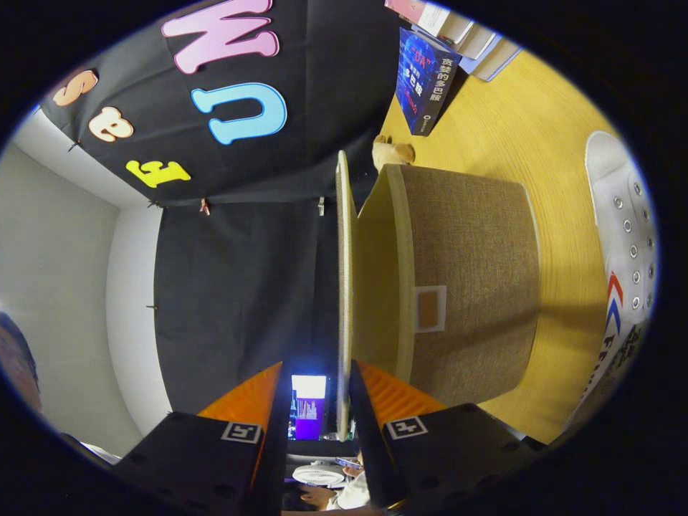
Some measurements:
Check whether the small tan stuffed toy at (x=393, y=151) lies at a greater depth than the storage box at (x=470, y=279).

Yes

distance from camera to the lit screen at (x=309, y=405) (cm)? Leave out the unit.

82.5

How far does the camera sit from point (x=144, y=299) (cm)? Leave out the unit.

106.4

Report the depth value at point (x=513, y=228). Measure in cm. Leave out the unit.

19.1

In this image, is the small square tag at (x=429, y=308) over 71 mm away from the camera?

Yes

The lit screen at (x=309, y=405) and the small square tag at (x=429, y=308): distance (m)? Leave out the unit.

0.971

